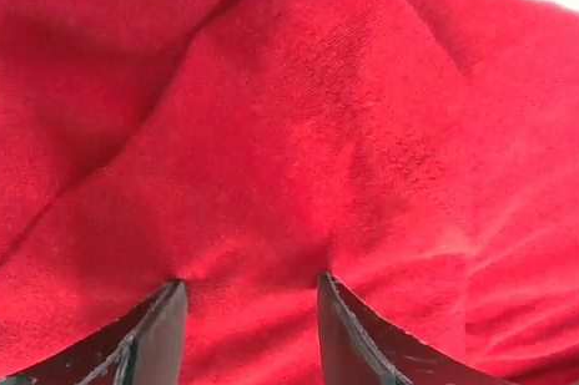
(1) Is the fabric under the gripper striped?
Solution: No, it's plain, with no stripes.
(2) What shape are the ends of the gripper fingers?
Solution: They taper to narrow, blunt tips.
(3) Forward gap along the gripper's axis between gripper tips and the cloth located at (258, 114)? No need to be exact.
Solution: About 17 mm.
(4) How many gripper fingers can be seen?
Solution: Two fingers.
